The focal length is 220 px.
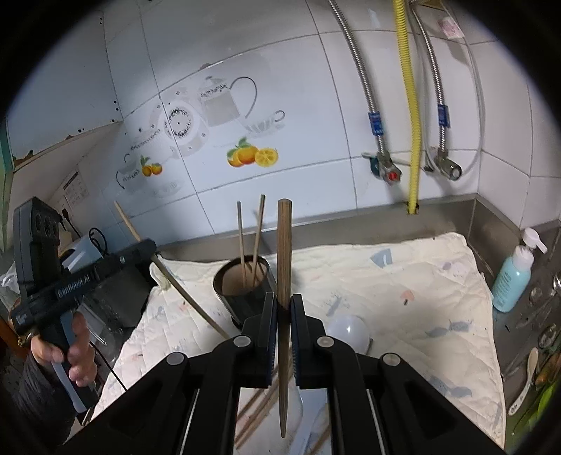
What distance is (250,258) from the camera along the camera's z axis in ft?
1.300

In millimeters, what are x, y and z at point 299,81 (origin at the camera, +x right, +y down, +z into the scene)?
(31, -274, 294)

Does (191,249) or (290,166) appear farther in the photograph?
(191,249)

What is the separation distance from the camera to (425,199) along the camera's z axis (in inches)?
14.95

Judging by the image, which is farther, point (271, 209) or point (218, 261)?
point (218, 261)

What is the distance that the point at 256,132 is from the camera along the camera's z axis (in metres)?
0.357

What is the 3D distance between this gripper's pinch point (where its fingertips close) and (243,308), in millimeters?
221

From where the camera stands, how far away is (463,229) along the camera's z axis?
0.379 m

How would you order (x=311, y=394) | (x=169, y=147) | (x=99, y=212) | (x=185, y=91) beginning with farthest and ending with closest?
(x=99, y=212)
(x=169, y=147)
(x=185, y=91)
(x=311, y=394)

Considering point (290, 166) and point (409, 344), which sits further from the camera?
point (290, 166)

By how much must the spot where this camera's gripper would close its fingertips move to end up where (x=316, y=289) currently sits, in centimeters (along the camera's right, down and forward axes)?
(6.9, 6.2, 29.2)

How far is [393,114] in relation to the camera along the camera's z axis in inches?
11.82

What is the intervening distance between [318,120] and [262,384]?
38.3cm

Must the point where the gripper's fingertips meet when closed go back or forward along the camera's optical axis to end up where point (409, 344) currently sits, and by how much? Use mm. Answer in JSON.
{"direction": "forward", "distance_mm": 134}

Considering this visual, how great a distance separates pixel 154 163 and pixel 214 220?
0.199 metres

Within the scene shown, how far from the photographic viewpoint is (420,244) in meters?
0.387

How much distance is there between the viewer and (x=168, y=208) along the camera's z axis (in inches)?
18.58

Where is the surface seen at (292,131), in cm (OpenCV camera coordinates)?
(2.0, -19.7, 35.0)

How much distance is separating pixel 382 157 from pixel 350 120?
8.7 centimetres

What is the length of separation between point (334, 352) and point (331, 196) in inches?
14.85

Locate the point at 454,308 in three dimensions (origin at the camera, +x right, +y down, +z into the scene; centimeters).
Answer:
(29.9, 11.6, 26.8)

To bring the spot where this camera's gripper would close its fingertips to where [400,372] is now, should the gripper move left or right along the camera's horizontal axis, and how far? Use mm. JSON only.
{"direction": "right", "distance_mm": 41}

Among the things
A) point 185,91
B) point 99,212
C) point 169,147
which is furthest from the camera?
point 99,212

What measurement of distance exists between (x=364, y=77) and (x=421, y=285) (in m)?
0.376

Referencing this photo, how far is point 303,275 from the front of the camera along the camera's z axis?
1.504ft

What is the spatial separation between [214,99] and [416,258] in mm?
508

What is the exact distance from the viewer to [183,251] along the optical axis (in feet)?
1.674
